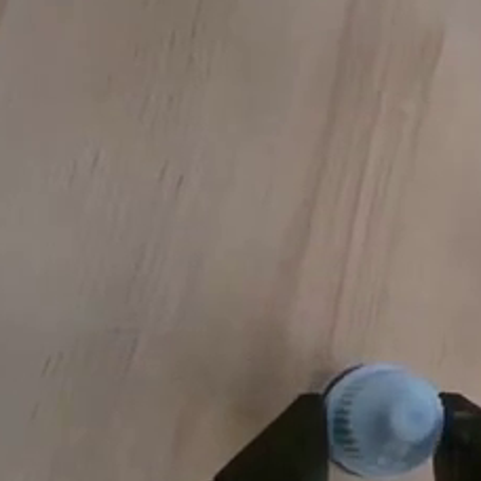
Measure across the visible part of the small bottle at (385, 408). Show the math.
Real size ≈ 1.7 cm
Endpoints: (385, 363), (385, 477)
Size in pixels = 477 − 363 = 114 px
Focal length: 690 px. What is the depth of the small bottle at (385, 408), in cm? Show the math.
Distance = focal length × real size ÷ size in pixels = 690 × 1.7 ÷ 114 = 10.3 cm
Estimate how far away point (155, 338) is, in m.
0.13
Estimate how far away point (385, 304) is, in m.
0.14
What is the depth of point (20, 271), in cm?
12.4
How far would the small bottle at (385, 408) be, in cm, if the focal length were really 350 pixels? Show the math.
Distance = focal length × real size ÷ size in pixels = 350 × 1.7 ÷ 114 = 5.2 cm
